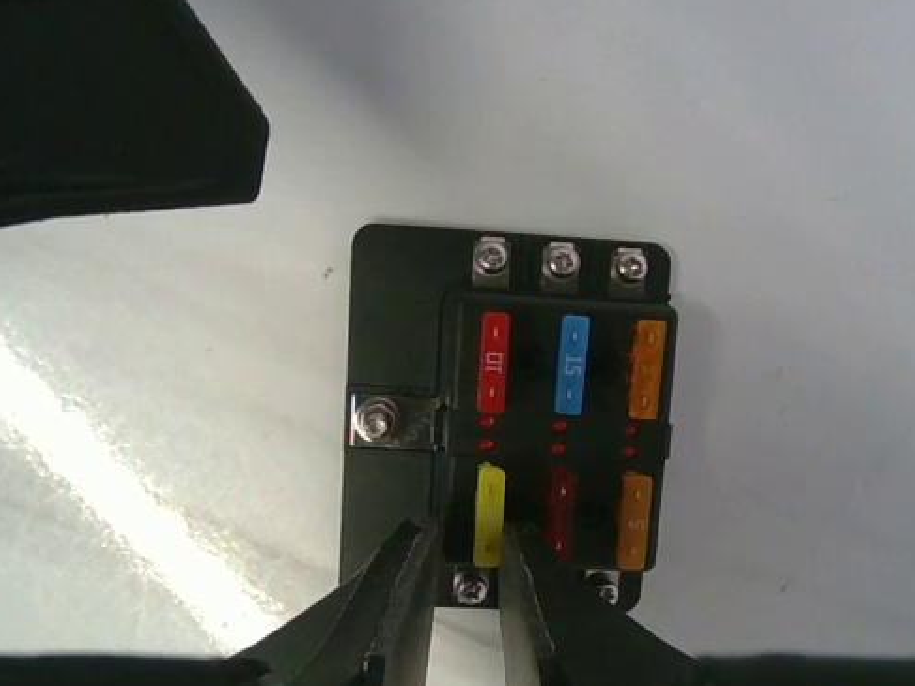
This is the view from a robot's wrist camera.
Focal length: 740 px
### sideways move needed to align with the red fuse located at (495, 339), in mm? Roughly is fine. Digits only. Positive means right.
+8

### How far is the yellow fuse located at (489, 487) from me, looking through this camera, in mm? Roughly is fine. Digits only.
147

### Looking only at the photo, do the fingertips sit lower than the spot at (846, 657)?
no

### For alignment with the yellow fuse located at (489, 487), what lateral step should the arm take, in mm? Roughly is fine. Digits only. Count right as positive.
+7

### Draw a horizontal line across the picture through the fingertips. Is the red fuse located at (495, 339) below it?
no

